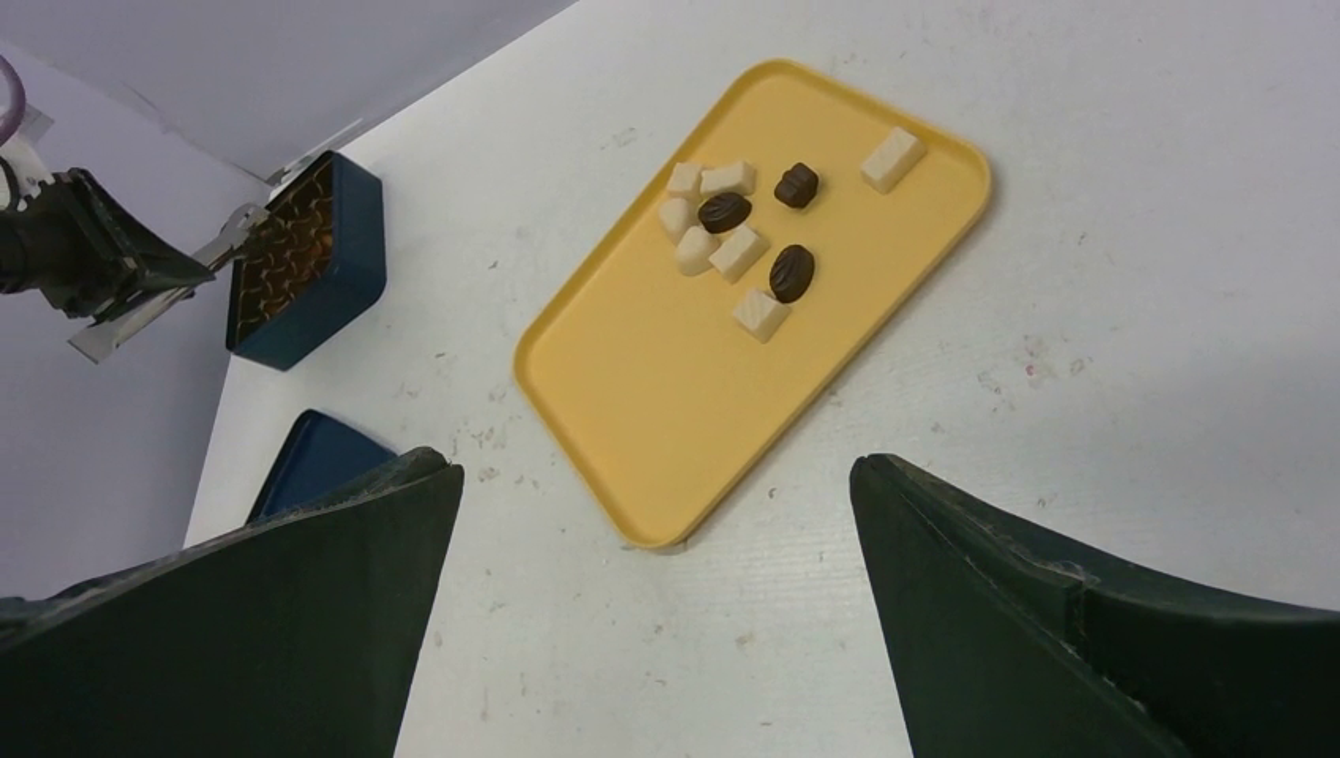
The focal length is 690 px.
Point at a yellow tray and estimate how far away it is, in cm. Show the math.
Location: (667, 398)
Edge pixels: (574, 464), (893, 109)
Size in the image = sqrt((893 - 574)**2 + (464 - 109)**2) = 477 px
Real size ~ 30.9 cm
Depth = focal length * real size / size in the image = 690 * 30.9 / 477 = 44.7 cm
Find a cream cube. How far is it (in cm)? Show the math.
Location: (895, 157)
Edge pixels: (870, 183), (914, 136)
Size in the image = sqrt((914 - 870)**2 + (183 - 136)**2) = 64 px
Real size ~ 3.6 cm
Depth = focal length * real size / size in the image = 690 * 3.6 / 64 = 38.8 cm
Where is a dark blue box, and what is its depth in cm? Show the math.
Location: (308, 269)
Edge pixels: (258, 363), (369, 173)
Size in the image = sqrt((369 - 258)**2 + (363 - 173)**2) = 220 px
Real size ~ 23.5 cm
Depth = focal length * real size / size in the image = 690 * 23.5 / 220 = 73.7 cm
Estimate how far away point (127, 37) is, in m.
0.757
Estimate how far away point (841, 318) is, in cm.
40.2
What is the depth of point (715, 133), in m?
0.508
